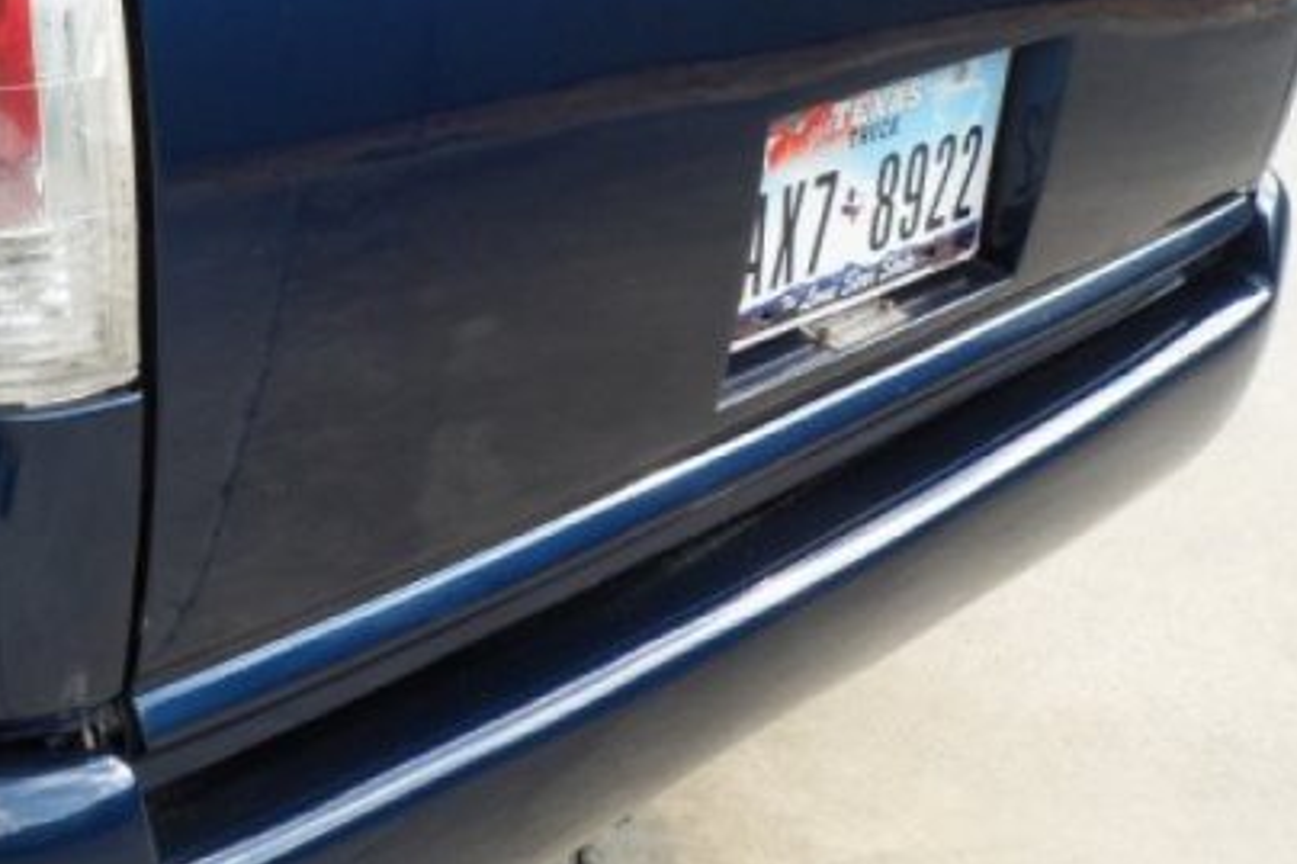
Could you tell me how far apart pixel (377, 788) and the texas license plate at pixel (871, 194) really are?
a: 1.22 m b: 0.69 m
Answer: b
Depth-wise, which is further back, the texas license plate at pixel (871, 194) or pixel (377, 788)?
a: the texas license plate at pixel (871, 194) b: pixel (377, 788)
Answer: a
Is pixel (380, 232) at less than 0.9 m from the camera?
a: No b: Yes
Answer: a
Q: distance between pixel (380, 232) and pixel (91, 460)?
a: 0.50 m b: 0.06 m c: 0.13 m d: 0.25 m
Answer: d
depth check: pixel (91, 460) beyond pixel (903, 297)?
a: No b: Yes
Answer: a
